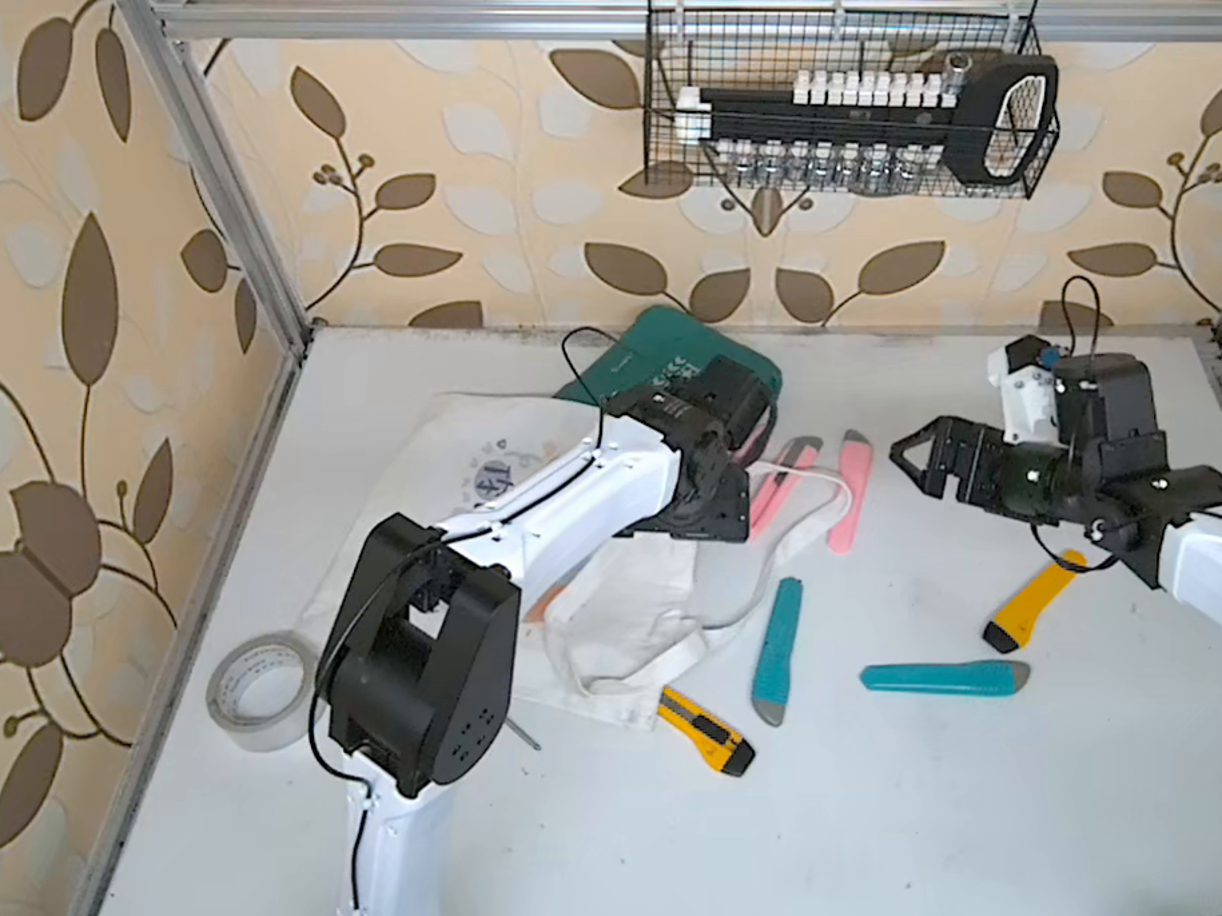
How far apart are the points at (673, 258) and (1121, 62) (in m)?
0.520
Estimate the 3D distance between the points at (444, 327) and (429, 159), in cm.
24.0
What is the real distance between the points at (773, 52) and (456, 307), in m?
0.517
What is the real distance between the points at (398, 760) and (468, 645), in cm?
8.6
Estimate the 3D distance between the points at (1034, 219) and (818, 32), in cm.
37.0
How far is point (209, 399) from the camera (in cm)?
108.0
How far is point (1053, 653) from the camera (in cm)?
95.5
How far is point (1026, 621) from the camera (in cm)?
96.4
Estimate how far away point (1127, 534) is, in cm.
63.3
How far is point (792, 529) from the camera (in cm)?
103.0
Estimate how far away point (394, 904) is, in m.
0.603
